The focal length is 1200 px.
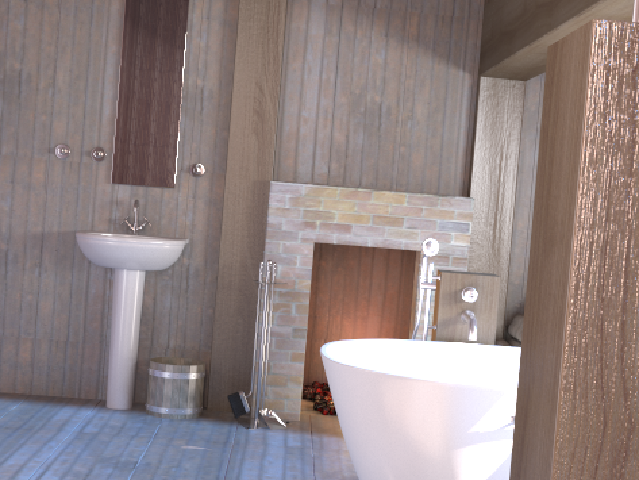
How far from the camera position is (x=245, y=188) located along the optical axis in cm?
666

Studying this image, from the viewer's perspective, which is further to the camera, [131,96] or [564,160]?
[131,96]

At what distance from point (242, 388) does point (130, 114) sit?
1643mm

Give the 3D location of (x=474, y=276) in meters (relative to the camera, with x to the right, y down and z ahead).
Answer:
(0.69, 0.16, 5.29)

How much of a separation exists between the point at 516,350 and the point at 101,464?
6.16ft

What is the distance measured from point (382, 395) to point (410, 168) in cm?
276

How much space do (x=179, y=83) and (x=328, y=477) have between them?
98.2 inches

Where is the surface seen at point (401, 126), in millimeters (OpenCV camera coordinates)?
(467, -641, 6755)

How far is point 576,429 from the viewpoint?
51.9 inches

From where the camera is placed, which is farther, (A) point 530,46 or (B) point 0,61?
(B) point 0,61

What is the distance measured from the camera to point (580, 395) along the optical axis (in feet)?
4.32

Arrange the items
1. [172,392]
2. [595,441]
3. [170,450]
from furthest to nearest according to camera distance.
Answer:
1. [172,392]
2. [170,450]
3. [595,441]

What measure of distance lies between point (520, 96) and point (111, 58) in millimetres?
2287

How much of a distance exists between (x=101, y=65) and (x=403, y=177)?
1.79m

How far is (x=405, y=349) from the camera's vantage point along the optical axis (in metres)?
5.17

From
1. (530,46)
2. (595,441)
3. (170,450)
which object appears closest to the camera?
(595,441)

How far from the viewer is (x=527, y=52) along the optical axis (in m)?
5.44

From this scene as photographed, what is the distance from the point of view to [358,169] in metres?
6.76

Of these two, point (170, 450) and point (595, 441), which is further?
point (170, 450)

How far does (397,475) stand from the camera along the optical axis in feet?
14.0

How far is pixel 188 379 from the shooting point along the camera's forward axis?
640 centimetres

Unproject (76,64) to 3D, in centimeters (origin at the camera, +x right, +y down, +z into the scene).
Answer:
(-134, -97, 670)

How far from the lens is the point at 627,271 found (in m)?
1.31
